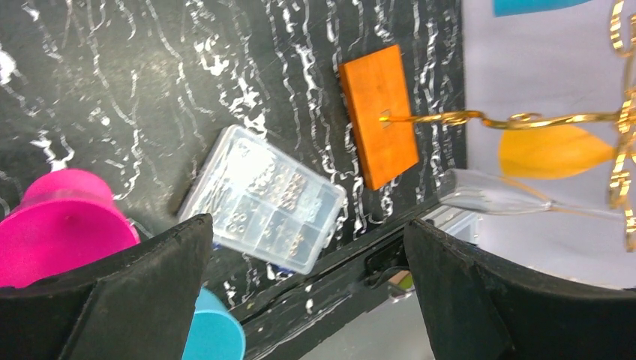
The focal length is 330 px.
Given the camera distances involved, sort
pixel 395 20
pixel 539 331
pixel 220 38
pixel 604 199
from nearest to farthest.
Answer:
pixel 539 331 → pixel 220 38 → pixel 395 20 → pixel 604 199

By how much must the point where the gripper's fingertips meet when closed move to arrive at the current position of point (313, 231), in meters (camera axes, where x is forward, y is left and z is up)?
(0.317, -0.005, -0.051)

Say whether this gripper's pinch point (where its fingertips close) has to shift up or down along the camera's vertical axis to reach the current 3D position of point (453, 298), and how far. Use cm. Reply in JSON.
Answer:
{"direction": "down", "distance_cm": 1.8}

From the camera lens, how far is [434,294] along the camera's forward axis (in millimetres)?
113

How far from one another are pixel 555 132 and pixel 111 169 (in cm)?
52.4

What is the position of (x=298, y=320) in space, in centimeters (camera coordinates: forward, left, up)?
(53.3, 2.2, -22.6)

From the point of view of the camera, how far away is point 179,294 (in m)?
0.114

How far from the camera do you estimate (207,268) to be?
42.4 centimetres

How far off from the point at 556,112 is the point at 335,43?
17.21 inches

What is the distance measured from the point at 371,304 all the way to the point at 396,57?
45.4 centimetres

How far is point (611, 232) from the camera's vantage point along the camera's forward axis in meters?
0.597

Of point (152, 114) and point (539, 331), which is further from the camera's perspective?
point (152, 114)

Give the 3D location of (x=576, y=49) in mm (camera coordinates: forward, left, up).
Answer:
(537, -443, 225)

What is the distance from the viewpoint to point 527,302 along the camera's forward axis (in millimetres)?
65

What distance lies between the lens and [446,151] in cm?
69.0

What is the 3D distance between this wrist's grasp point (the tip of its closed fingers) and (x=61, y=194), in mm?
164

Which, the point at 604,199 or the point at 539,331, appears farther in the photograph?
the point at 604,199

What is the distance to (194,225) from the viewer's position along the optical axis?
0.128 meters

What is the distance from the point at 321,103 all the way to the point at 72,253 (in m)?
0.352

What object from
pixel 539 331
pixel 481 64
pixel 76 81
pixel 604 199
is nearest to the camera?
pixel 539 331

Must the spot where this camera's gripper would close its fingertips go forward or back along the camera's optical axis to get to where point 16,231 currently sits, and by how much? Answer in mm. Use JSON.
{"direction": "forward", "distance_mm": 57}

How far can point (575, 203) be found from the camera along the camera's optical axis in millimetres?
629

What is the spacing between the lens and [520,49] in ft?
1.990

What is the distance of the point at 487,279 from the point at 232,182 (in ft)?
1.096

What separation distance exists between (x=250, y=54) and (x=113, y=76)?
6.23 inches

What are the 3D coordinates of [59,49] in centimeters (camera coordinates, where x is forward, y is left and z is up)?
(30.1, 23.7, 12.5)

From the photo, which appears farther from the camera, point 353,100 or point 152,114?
point 353,100
